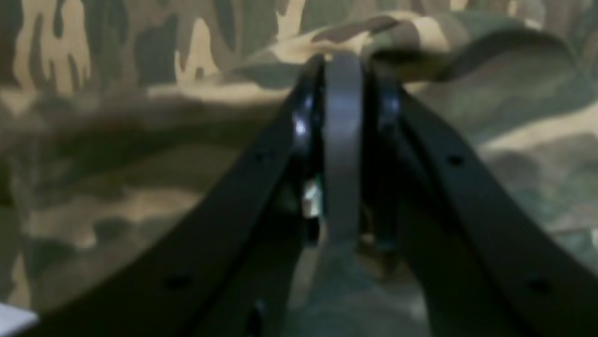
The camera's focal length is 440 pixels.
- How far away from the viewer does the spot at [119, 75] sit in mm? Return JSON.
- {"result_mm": 180}
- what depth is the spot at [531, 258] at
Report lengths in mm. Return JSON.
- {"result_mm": 59}
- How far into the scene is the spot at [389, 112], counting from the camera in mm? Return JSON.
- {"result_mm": 91}
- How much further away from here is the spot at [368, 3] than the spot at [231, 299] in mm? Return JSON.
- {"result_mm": 86}
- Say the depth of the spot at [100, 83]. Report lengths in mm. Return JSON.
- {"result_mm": 183}
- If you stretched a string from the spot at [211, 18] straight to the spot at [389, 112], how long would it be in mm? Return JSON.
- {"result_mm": 101}
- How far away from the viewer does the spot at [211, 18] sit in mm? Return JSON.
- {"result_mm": 166}
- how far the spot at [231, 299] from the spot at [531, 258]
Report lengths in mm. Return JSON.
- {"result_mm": 42}
